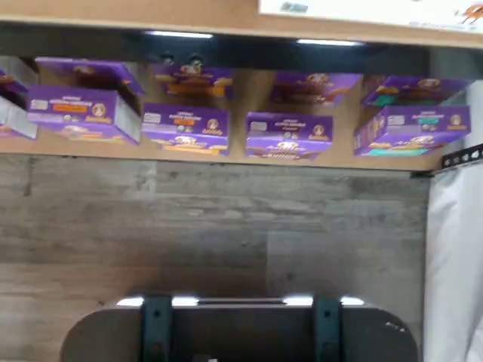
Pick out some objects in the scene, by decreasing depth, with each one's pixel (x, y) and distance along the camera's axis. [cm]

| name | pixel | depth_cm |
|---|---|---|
| white curtain | [453, 320] | 95.4 |
| purple snack box | [378, 90] | 85.0 |
| purple snack box | [187, 80] | 83.5 |
| purple snack box | [327, 89] | 83.2 |
| purple snack box | [16, 77] | 82.6 |
| purple snack box | [13, 120] | 81.9 |
| purple snack box | [130, 75] | 80.2 |
| purple snack box | [395, 130] | 74.2 |
| purple snack box | [292, 136] | 73.5 |
| purple snack box | [199, 130] | 73.1 |
| purple snack box | [73, 113] | 72.4 |

